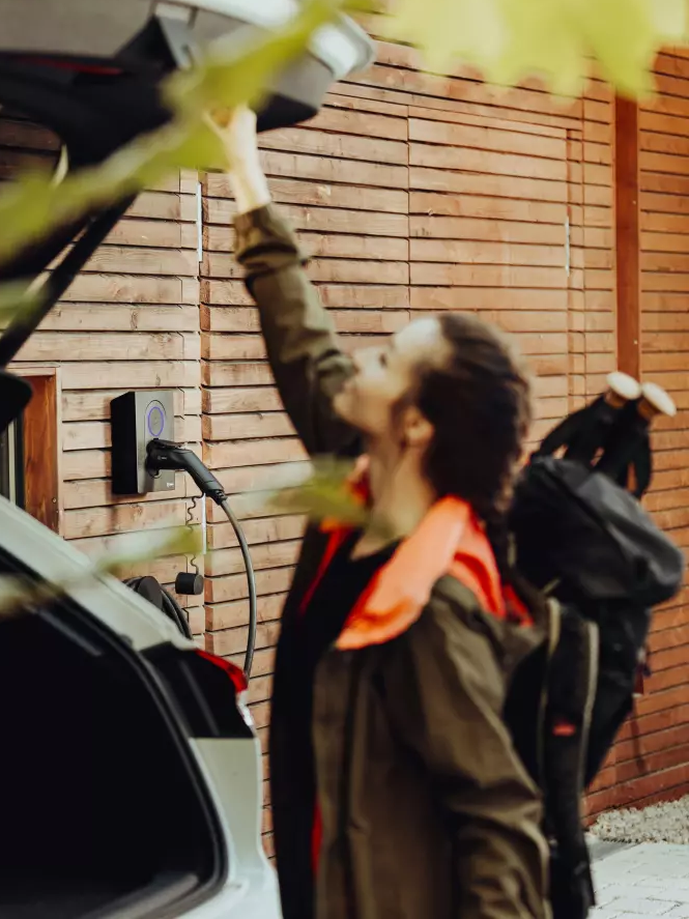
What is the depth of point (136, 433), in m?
8.347
